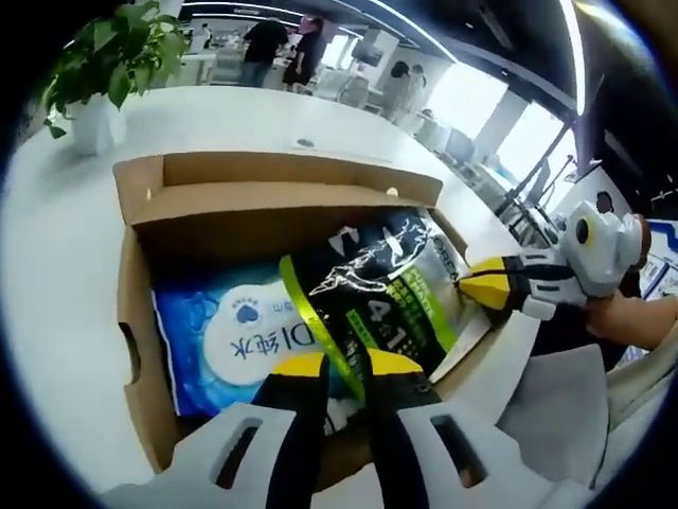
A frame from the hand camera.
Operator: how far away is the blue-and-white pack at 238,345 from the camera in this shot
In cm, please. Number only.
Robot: 13
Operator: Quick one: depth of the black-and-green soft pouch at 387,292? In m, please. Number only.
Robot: 0.14
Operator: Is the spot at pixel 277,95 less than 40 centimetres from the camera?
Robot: no
